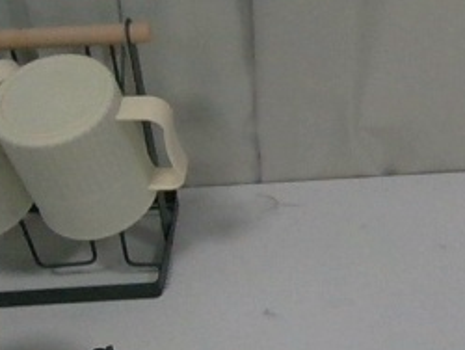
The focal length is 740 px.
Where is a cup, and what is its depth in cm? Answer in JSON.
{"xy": [66, 129], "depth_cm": 42.2}
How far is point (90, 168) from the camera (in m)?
0.440
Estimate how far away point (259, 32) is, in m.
0.543
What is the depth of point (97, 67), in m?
0.442
